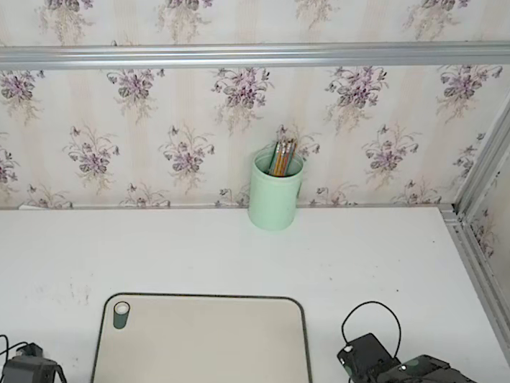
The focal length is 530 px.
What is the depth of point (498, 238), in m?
1.170
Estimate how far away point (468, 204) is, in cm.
124.2
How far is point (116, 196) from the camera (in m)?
1.246
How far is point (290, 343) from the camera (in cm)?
99.8
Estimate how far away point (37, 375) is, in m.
0.649
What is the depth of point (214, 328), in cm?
102.6
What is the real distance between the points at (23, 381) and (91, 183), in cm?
67.2
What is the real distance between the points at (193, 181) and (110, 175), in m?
0.191
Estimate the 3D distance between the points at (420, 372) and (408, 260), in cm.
54.6
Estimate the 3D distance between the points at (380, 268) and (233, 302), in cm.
33.6
